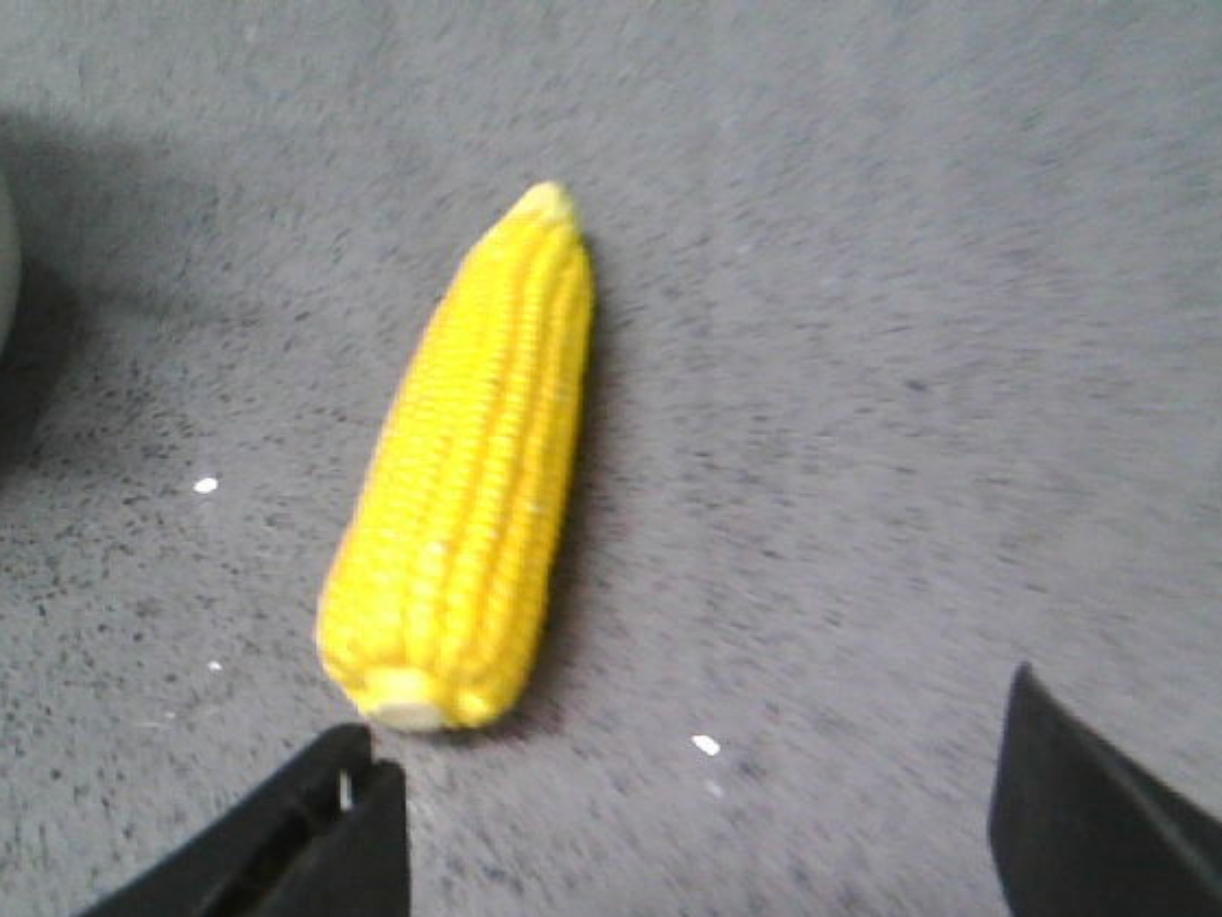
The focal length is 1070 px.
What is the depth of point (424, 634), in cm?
23.5
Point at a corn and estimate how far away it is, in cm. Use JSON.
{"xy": [433, 601], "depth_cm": 23.7}
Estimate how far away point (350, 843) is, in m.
0.100
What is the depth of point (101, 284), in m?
0.361
